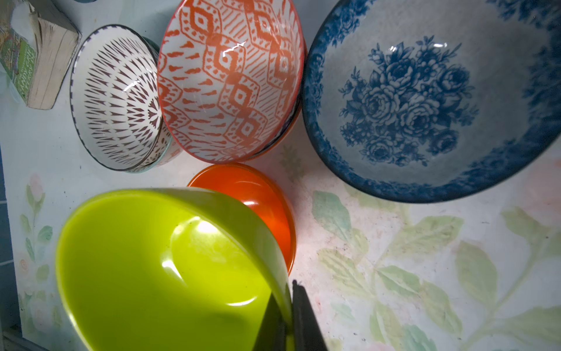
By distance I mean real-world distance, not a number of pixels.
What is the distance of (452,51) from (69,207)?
0.518 meters

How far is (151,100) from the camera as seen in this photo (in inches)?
8.61

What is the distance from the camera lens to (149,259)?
117 mm

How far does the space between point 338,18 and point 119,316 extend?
197 millimetres

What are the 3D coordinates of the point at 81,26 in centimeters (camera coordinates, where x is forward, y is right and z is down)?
(28.6, -29.3, -20.9)

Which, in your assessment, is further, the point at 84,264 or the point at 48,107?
the point at 48,107

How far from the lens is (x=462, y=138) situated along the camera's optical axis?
0.399 feet

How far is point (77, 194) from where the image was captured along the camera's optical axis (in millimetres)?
319

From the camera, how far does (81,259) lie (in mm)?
91

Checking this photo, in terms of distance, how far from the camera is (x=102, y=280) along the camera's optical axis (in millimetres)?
100

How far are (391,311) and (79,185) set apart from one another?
46.0 cm

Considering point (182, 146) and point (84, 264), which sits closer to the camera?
point (84, 264)

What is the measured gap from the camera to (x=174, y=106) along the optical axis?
6.30 inches

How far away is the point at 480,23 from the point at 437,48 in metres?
0.021

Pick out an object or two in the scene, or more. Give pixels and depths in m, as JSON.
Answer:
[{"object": "blue floral bowl", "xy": [424, 97], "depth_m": 0.137}]

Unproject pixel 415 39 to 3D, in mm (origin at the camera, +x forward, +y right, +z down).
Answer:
(130, 87, -88)

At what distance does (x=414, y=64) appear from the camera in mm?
137

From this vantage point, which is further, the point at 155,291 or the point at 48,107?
the point at 48,107
